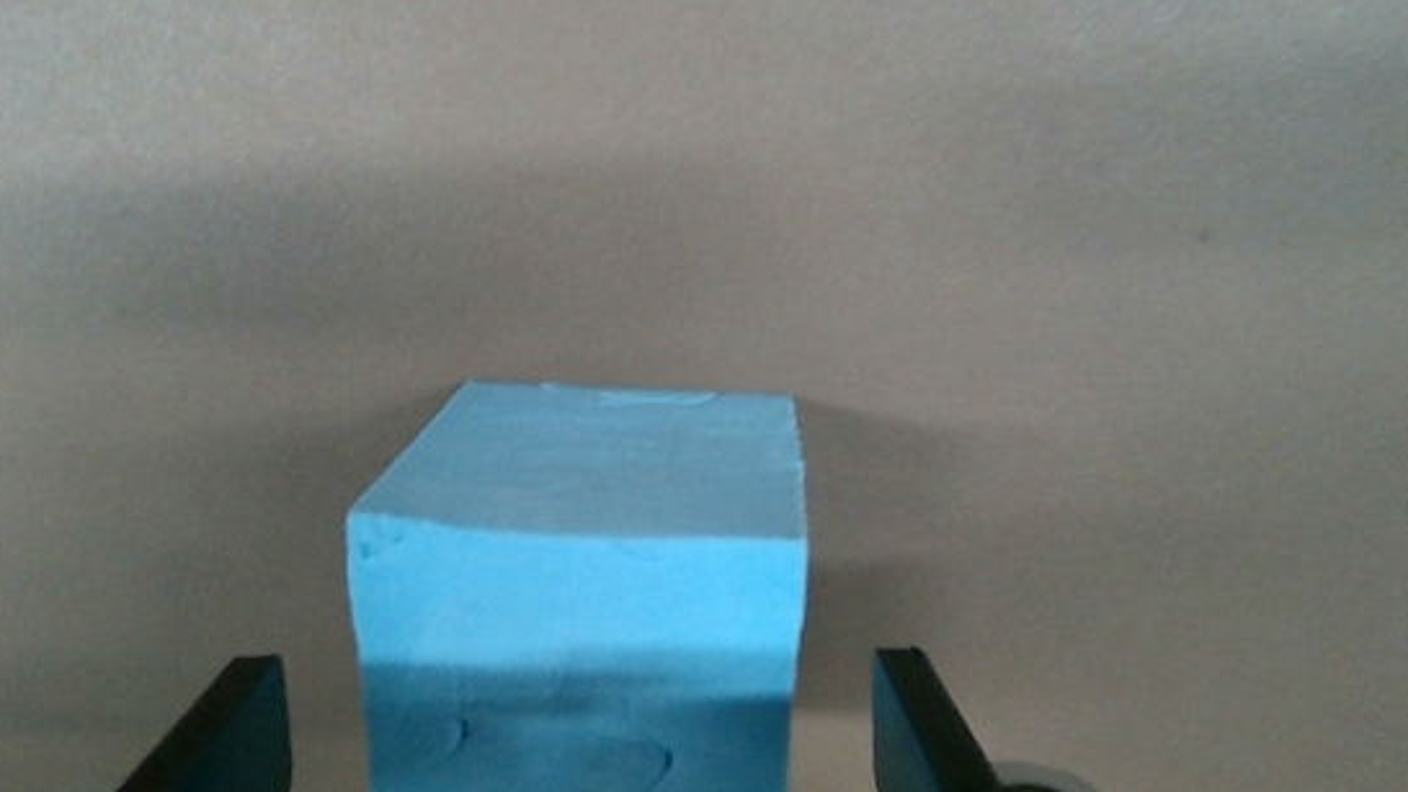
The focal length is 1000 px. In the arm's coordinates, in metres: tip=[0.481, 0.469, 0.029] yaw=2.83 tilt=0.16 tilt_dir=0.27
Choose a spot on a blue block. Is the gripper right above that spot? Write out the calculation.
Blue block: at (578, 646)
Going straight down, the gripper lands at: (582, 674)
Offset right in the image ≈ 0.006 m
Offset up in the image ≈ 0.024 m
Image right, in the arm's axes = (cos(yaw), sin(yaw)) = (cos(2.83), sin(2.83)) = (-0.952, 0.307)
Image up, in the arm's axes = (-sin(yaw), cos(yaw)) = (-0.307, -0.952)
Move = offset right × image right + offset up × image up = 0.006 × (-0.952, 0.307) + 0.024 × (-0.307, -0.952) = (-0.013, -0.021) m
New position = tip + move = (0.481, 0.469) + (-0.013, -0.021) = (0.468, 0.448) m
Distance to move = √((-0.013)² + (-0.021)²) = 0.025 m
Lined up (within 0.02 m)? 0.025 ≥ 0.02, so no
